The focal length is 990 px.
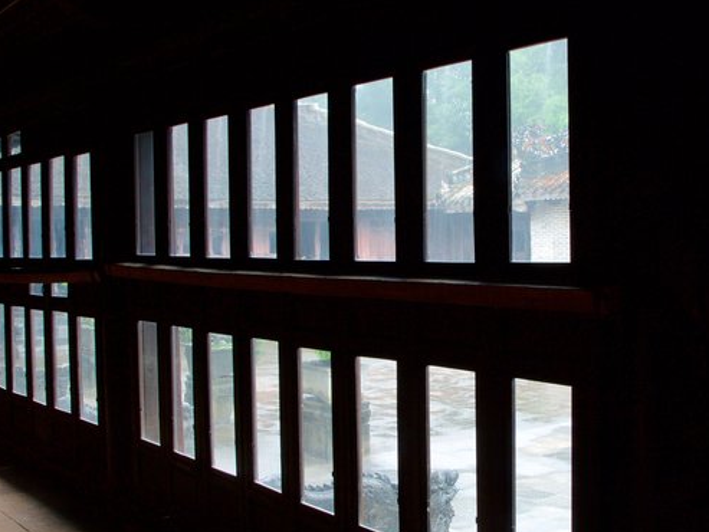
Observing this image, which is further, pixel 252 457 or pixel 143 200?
pixel 143 200

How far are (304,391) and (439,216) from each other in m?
1.43

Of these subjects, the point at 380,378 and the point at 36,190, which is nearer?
the point at 380,378

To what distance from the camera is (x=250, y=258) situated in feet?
17.9

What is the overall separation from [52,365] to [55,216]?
125cm

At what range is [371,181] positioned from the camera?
4534 mm

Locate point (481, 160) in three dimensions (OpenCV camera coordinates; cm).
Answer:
(48, -40, 375)

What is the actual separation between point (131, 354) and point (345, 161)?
2922 mm

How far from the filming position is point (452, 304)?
3.81m

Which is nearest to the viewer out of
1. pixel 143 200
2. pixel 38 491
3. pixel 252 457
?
pixel 252 457

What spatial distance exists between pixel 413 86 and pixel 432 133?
8.4 inches

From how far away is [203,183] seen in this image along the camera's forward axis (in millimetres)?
5945

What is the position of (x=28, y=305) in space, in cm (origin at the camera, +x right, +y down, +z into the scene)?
(-281, 35, 897)

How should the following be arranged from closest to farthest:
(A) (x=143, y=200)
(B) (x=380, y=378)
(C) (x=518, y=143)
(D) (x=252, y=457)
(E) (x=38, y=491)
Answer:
(C) (x=518, y=143) → (B) (x=380, y=378) → (D) (x=252, y=457) → (A) (x=143, y=200) → (E) (x=38, y=491)

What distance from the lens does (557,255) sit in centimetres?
347

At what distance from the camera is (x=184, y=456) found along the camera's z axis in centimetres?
628

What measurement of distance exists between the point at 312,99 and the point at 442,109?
1057 mm

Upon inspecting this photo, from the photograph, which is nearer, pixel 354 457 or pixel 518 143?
pixel 518 143

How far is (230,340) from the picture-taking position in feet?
18.8

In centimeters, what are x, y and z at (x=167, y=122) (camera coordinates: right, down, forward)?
(-114, -88, 635)

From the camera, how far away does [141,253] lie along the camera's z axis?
689 centimetres

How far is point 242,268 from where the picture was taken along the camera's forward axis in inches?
216

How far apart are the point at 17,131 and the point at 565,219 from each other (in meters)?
7.12
